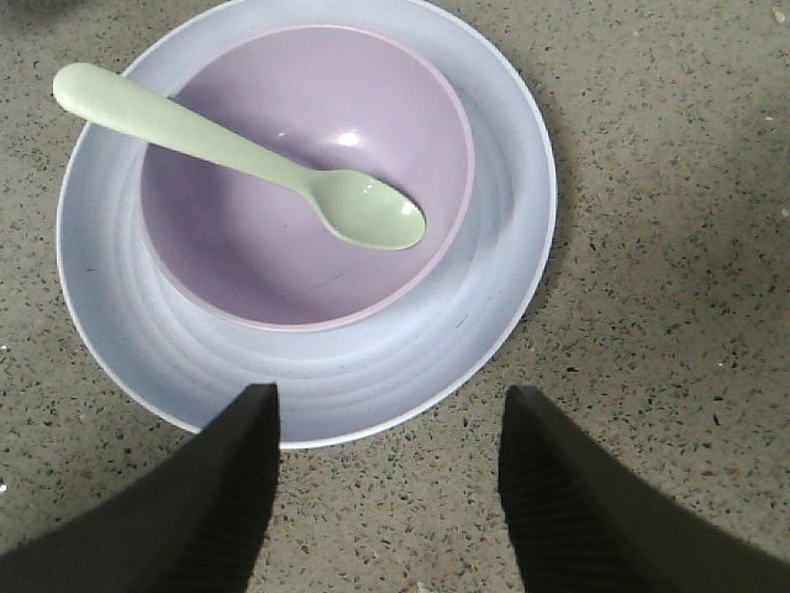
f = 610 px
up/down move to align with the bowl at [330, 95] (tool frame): 0.048 metres up
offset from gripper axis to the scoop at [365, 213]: 0.012 metres left; 0.001 metres up
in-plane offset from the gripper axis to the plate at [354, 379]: 0.016 metres left; 0.056 metres down
